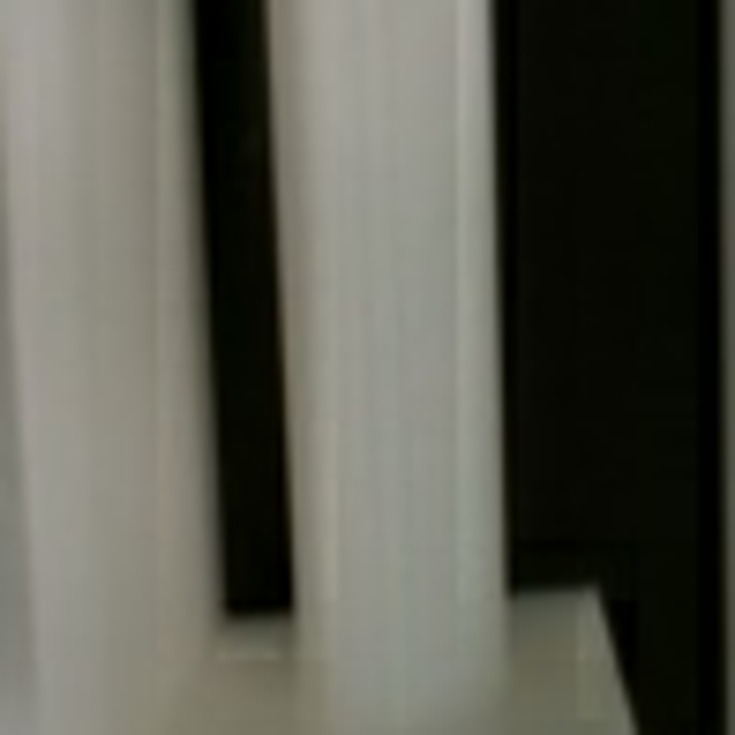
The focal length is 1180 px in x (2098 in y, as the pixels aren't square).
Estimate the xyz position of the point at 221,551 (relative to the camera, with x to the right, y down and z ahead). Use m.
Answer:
(-0.011, 0.008, 0.089)

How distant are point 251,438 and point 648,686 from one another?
3.2 centimetres

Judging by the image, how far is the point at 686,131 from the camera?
0.09 m

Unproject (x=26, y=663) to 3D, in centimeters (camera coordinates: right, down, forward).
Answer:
(-2.5, 1.2, 9.1)

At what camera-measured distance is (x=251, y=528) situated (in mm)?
89

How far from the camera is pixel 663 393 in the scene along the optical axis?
8.9 cm

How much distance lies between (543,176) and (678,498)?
0.69 inches

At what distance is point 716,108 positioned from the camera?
0.09 m

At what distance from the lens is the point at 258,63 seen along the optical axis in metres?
0.09

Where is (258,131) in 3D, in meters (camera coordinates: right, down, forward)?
(-0.008, -0.009, 0.088)

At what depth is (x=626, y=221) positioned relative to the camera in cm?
8.8

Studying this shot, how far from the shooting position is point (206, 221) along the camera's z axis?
3.47 inches

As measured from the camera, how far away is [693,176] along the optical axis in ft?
0.29

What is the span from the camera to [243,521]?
0.09 metres
